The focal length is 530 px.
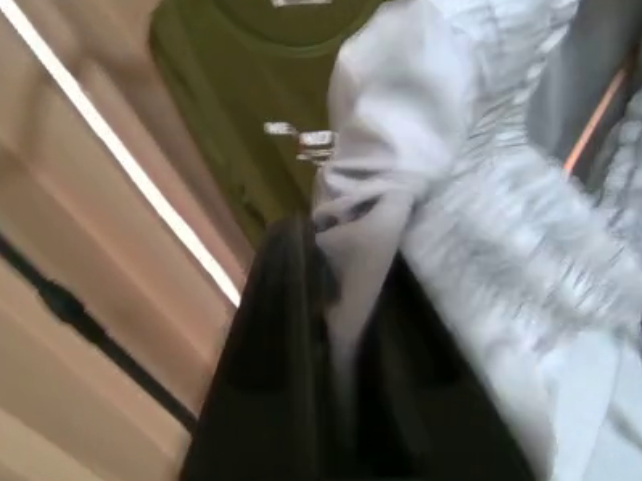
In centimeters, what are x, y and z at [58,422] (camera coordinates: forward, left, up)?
(87.5, 45.2, -31.2)

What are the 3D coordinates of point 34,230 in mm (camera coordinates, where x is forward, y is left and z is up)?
(739, 414, 15)

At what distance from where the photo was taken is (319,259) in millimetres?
113

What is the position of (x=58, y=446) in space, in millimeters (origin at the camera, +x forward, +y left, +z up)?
(876, 453, -355)

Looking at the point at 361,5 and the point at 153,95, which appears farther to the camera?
the point at 153,95

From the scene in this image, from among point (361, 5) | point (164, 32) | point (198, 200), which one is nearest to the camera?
point (361, 5)

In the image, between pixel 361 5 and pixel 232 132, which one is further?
pixel 232 132

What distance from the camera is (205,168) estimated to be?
0.835m

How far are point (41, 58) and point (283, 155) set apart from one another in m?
0.325

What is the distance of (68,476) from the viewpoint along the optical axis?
0.934 meters

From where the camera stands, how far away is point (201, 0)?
0.602 meters

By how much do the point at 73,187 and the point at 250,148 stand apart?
0.862 ft

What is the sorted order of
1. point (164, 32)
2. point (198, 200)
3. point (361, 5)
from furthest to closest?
point (198, 200) → point (164, 32) → point (361, 5)

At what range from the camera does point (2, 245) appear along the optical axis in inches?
21.26

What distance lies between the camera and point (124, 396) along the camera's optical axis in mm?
992

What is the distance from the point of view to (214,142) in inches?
30.26

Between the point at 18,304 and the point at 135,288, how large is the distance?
0.598 ft

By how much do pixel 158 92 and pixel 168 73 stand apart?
0.044 meters

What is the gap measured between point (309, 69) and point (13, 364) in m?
0.643

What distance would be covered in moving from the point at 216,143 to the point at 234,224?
0.169 meters

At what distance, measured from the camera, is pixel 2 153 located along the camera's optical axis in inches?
27.12

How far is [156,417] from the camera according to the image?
3.481 feet
